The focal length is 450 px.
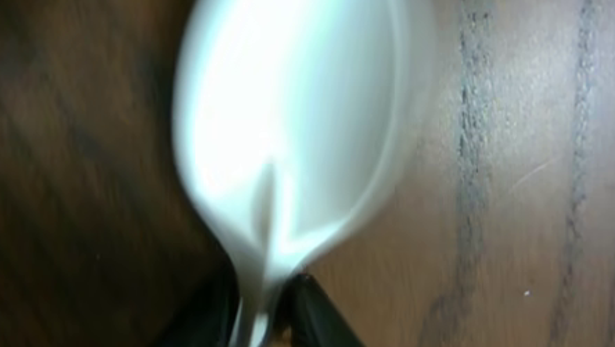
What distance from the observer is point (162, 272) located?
9.2 cm

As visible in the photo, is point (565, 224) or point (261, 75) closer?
point (261, 75)

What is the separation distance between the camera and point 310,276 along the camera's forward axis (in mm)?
94

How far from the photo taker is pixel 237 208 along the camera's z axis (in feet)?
0.28

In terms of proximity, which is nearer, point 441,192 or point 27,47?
point 27,47

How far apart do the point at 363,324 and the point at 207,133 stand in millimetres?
55

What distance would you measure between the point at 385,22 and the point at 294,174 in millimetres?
32

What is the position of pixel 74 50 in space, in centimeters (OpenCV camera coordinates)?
(-4.2, -2.2, 7.5)

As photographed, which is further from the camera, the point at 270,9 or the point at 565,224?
the point at 565,224

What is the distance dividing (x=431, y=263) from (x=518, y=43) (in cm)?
4.7

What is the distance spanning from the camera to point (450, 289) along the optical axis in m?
0.10

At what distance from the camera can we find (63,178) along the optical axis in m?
0.08

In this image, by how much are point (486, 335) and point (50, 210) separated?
0.10 m

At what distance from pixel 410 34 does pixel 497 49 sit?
0.69 inches

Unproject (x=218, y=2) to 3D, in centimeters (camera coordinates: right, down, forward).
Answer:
(-1.5, -2.9, 7.5)

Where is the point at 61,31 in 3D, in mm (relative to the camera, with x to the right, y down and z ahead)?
(-43, -25, 73)

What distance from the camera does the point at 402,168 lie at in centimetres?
9.2

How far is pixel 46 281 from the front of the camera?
0.291 ft

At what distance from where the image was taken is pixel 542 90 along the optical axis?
0.09 meters

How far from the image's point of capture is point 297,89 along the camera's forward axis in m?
0.08

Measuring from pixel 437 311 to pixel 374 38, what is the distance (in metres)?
0.06
